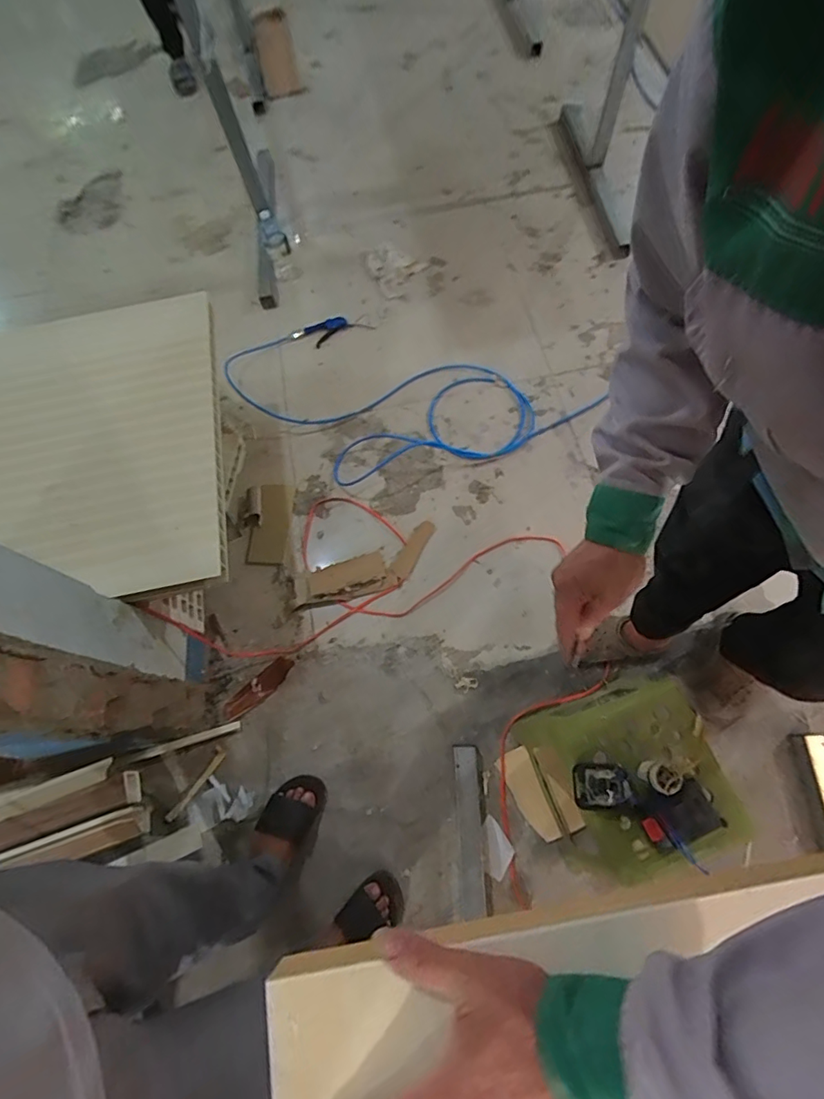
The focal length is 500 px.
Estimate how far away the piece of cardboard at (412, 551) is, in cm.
134.1
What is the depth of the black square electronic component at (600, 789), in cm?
81.7
